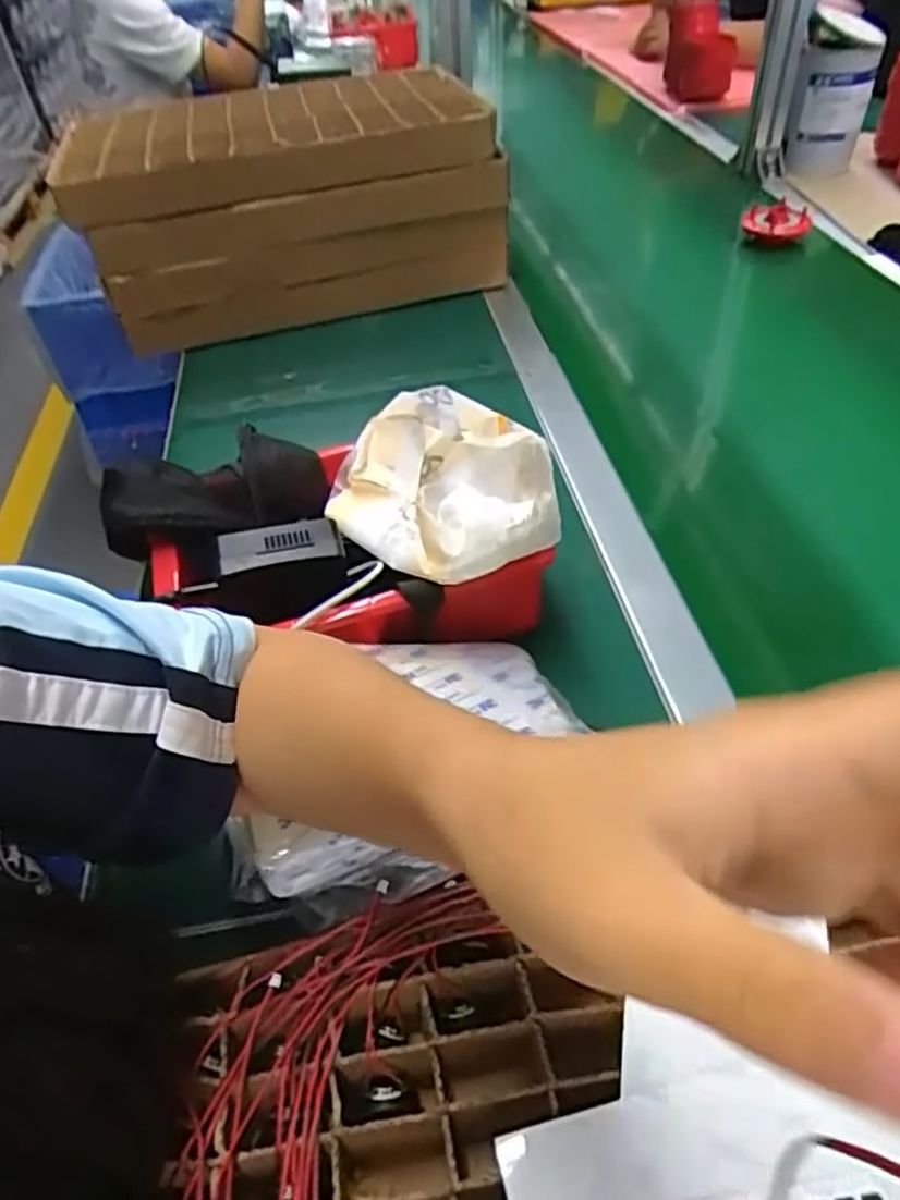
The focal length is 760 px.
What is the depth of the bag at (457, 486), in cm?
48.0
